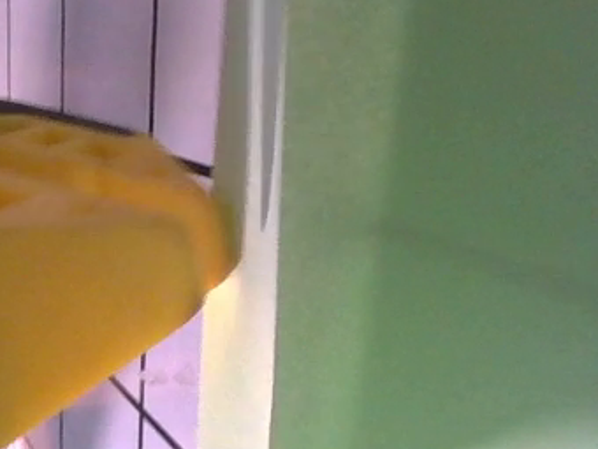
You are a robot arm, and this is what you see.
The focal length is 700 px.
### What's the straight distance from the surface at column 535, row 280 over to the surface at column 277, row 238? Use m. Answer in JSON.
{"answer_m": 0.078}

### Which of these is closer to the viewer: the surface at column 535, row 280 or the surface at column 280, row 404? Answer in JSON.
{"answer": "surface at column 535, row 280"}

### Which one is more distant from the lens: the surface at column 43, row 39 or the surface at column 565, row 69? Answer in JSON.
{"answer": "surface at column 43, row 39"}

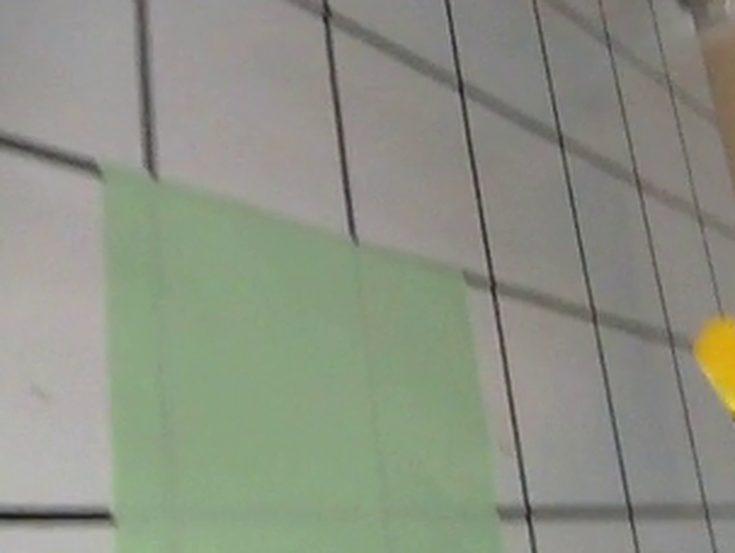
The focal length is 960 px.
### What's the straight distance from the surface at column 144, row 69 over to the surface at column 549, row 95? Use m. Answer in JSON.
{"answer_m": 0.310}

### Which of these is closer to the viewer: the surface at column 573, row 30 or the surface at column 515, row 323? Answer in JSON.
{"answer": "surface at column 515, row 323"}

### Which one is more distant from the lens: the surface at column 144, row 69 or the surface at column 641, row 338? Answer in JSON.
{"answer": "surface at column 641, row 338"}

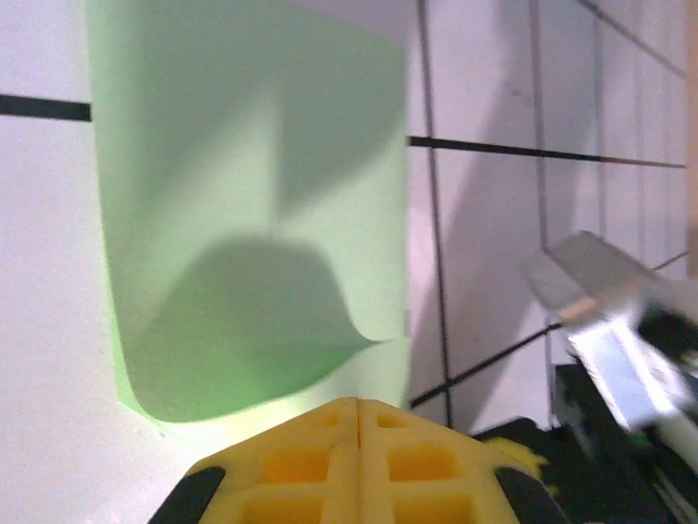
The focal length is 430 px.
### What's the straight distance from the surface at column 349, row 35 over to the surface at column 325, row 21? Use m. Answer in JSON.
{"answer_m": 0.010}

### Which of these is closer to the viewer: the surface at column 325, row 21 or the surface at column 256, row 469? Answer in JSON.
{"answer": "surface at column 256, row 469"}

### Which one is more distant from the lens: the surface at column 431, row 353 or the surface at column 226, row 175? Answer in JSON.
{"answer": "surface at column 431, row 353"}

